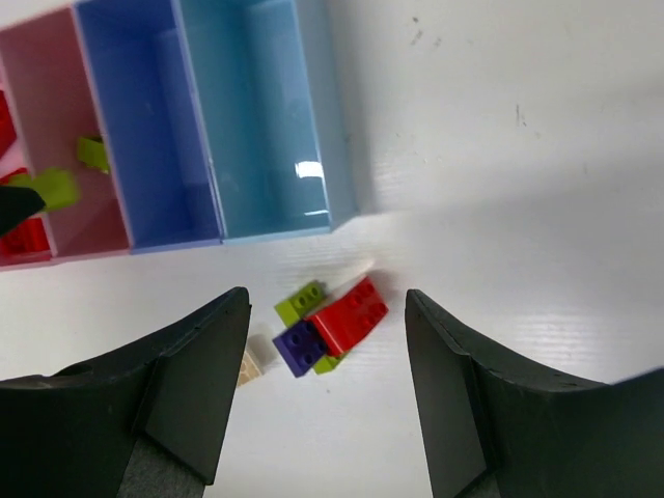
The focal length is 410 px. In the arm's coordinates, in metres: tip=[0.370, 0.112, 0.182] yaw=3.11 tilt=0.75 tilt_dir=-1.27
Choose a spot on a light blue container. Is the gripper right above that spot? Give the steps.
Light blue container: pixel (265, 115)
Where the gripper would land: (398, 235)
Error right in the image: about -0.102 m
Error up in the image: about 0.088 m
Image right, in the arm's axes = (cos(yaw), sin(yaw)) = (cos(3.11), sin(3.11)) = (-1.000, 0.032)
Image up, in the arm's axes = (-sin(yaw), cos(yaw)) = (-0.032, -1.000)
Move = error right * image right + error up * image up = -0.102 * (-1.000, 0.032) + 0.088 * (-0.032, -1.000) = (0.099, -0.091) m
New position = tip + move = (0.370, 0.112) + (0.099, -0.091) = (0.469, 0.021) m
Distance to move = sqrt(0.099^2 + (-0.091)^2) = 0.134 m
Lined up (within 0.02 m)? 0.134 >= 0.02, so no
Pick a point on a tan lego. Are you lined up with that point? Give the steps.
Tan lego: pixel (250, 365)
Where the gripper would land: (398, 235)
Error right in the image: about -0.116 m
Error up in the image: about -0.113 m
Image right, in the arm's axes = (cos(yaw), sin(yaw)) = (cos(3.11), sin(3.11)) = (-1.000, 0.032)
Image up, in the arm's axes = (-sin(yaw), cos(yaw)) = (-0.032, -1.000)
Move = error right * image right + error up * image up = -0.116 * (-1.000, 0.032) + (-0.113) * (-0.032, -1.000) = (0.120, 0.109) m
New position = tip + move = (0.370, 0.112) + (0.120, 0.109) = (0.490, 0.221) m
Distance to move = sqrt(0.120^2 + 0.109^2) = 0.162 m
Lined up (within 0.02 m)? 0.162 >= 0.02, so no
